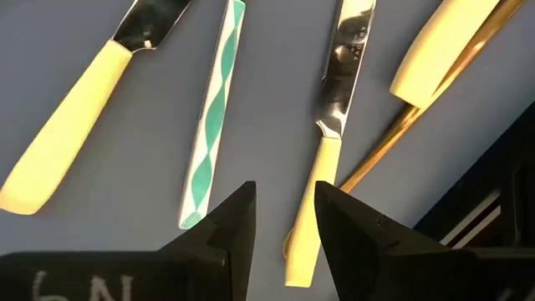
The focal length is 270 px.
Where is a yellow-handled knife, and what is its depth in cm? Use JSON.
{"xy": [324, 159], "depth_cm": 14.1}
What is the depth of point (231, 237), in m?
0.06
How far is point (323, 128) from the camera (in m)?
0.13
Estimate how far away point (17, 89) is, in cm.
11.9
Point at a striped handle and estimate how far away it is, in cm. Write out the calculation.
Pixel: (212, 125)
Endpoints: (202, 112), (224, 117)
Apparent size = sqrt((224 - 202)^2 + (117 - 112)^2) = 23 px
Real size: about 1.0 cm
Depth = focal length * real size / apparent size = 270 * 1.0 / 23 = 11.7 cm
